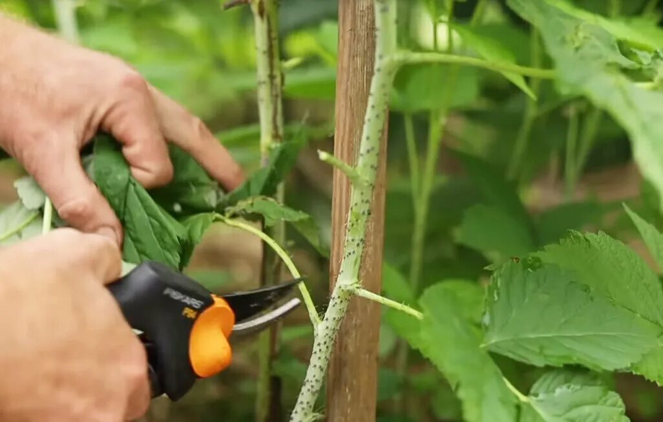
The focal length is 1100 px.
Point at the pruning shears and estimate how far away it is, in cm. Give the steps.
Position in the image: (192, 323)
Opposite edges: (129, 324), (299, 303)
Size in pixels = √((299 - 129)² + (324 - 303)²) = 171 px
Real size ≈ 9.5 cm
Distance = focal length × real size / size in pixels = 1100 × 9.5 / 171 = 61.1 cm
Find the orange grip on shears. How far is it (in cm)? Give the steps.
Position in the image: (211, 339)
Opposite edges: (203, 377), (221, 298)
Size in pixels = √((221 - 203)² + (377 - 298)²) = 81 px
Real size ≈ 4.6 cm
Distance = focal length × real size / size in pixels = 1100 × 4.6 / 81 = 62.5 cm
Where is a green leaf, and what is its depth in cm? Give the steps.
Position in the image: (137, 211)
Opposite edges: (95, 141), (176, 268)
Size in pixels = √((176 - 95)² + (268 - 141)²) = 151 px
Real size ≈ 9.3 cm
Distance = focal length × real size / size in pixels = 1100 × 9.3 / 151 = 67.7 cm
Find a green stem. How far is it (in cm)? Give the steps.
Position in the image: (471, 61)
Opposite edges: (396, 55), (555, 73)
Size in pixels = √((555 - 396)² + (73 - 55)²) = 160 px
Real size ≈ 8.1 cm
Distance = focal length × real size / size in pixels = 1100 × 8.1 / 160 = 55.7 cm
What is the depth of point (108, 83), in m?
0.687
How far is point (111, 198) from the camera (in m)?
0.674
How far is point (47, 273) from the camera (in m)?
0.567
